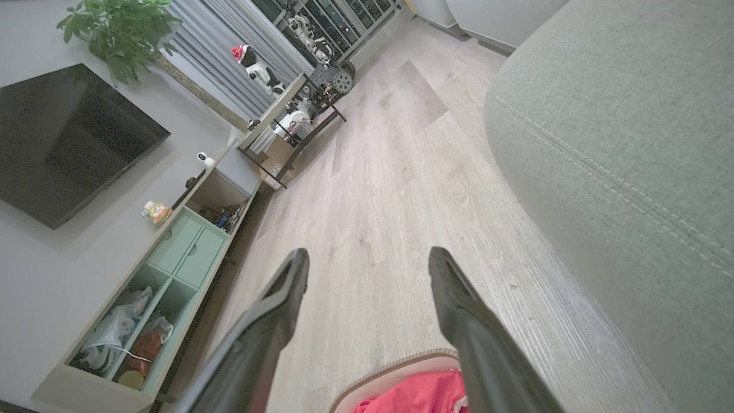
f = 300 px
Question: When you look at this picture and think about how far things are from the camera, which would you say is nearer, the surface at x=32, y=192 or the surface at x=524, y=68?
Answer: It's the surface at x=524, y=68.

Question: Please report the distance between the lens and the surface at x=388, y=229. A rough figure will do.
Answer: Depth: 1044 mm.

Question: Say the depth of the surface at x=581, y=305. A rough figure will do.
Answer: Close to 498 mm.

